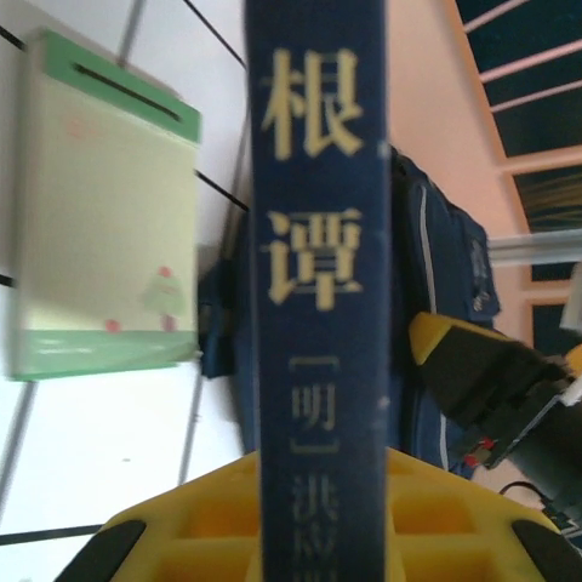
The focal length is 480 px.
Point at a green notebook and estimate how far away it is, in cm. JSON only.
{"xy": [107, 206], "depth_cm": 22.0}
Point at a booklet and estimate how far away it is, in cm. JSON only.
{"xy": [319, 243], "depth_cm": 5.0}
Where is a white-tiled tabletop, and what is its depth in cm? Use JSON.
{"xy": [76, 449], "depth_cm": 21.8}
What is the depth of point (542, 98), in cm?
53.6
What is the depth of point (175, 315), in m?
0.252
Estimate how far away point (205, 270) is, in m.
0.296
